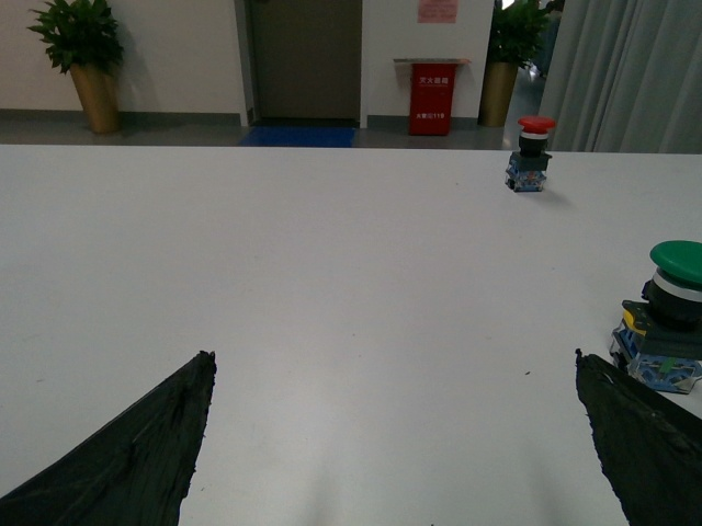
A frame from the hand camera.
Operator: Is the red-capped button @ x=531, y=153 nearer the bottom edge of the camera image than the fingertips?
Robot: no
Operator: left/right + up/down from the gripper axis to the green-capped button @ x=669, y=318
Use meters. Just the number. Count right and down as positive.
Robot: 0.145, 0.056
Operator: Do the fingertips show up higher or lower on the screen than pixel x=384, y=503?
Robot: higher
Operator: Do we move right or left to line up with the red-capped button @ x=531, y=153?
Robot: right
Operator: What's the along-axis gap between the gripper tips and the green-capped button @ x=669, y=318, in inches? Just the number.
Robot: 3.7
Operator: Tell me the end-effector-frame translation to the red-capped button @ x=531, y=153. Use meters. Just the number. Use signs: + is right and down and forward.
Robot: 0.182, 0.056, 0.386
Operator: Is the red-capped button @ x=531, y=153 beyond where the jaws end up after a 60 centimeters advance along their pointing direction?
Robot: no
